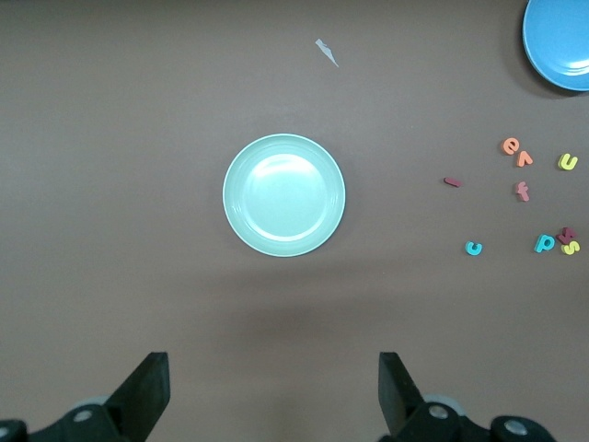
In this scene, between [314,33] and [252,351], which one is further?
[252,351]

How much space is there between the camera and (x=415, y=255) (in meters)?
0.61

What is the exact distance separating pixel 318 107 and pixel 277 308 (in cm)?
34.5

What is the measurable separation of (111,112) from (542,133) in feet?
2.34

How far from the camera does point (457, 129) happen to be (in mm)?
584

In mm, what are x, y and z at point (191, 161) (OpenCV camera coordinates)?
(-176, -106, 594)

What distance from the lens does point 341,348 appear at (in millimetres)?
624

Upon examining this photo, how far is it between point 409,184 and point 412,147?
6.1cm

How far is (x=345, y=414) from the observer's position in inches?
25.03

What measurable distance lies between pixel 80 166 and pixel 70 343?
31.5 centimetres

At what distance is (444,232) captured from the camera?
1.975 ft

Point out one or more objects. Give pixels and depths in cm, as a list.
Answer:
- green plate (284,196): 59.4 cm

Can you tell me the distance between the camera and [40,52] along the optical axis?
579mm

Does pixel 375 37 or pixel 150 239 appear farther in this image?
pixel 150 239

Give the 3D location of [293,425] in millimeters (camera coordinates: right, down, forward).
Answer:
(-8, 362, 639)

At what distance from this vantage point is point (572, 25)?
560 mm

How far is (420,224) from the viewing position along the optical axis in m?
0.60
